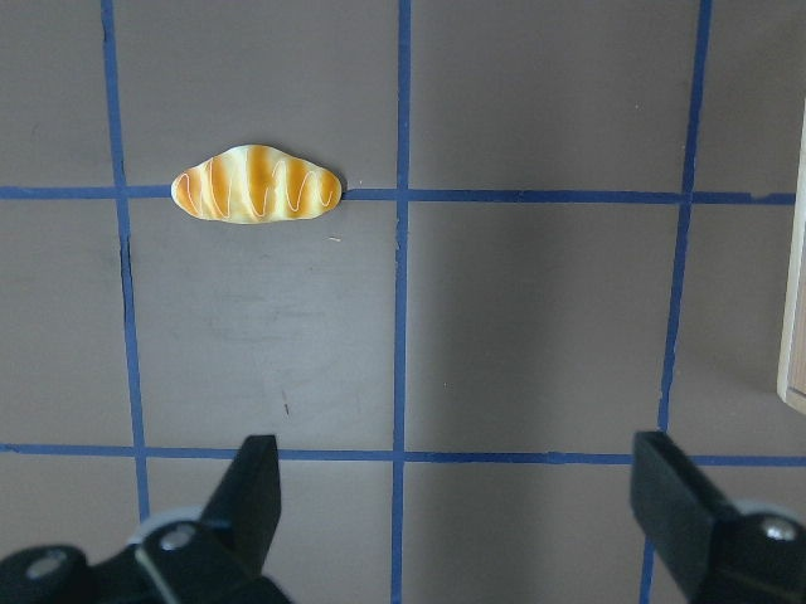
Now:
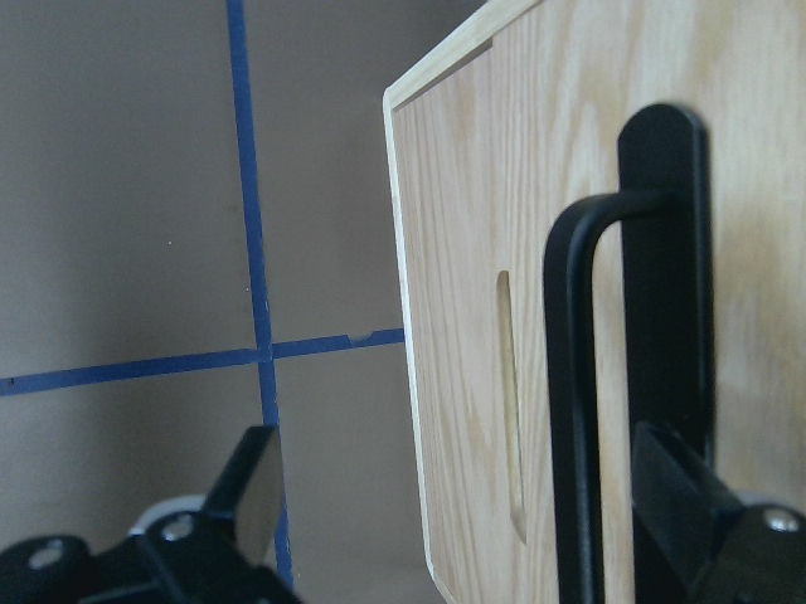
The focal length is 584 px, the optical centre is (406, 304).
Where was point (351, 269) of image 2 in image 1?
[764, 140]
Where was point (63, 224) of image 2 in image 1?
[570, 88]
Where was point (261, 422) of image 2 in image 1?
[673, 251]
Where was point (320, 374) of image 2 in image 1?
[723, 220]
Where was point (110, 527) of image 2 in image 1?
[562, 304]
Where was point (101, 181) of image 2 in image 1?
[599, 58]
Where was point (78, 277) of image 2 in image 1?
[573, 126]
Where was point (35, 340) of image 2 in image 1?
[540, 167]
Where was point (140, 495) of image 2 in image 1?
[584, 286]
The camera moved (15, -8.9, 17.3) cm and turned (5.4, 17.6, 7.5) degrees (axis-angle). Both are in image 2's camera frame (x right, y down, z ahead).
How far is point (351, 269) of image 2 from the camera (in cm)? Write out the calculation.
Match in image 1: (764, 140)
Lens distortion: small
With the camera's turn undone = (764, 140) rotated by (-5.4, -17.6, -7.5) degrees = (529, 186)
Disparity in x = 529 - 351 = 178 px
Pixels from centre = 529 - 406 = 123 px
Depth = (focal length * move right - pixels from centre * move ahead) / disparity = (584 * 15 - 123 * 17.3) / 178 = (8760 - 2127.9) / 178 = 6632.1 / 178 = 37.3 cm
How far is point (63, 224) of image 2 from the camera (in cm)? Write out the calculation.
Match in image 1: (570, 88)
Lens distortion: small
With the camera's turn undone = (570, 88) rotated by (-5.4, -17.6, -7.5) degrees = (361, 147)
Disparity in x = 361 - 63 = 298 px
Pixels from centre = 361 - 406 = -45 px
Depth = (focal length * move right - pixels from centre * move ahead) / disparity = (584 * 15 - (-45) * 17.3) / 298 = (8760 - (-778.5)) / 298 = 9538.5 / 298 = 32.0 cm
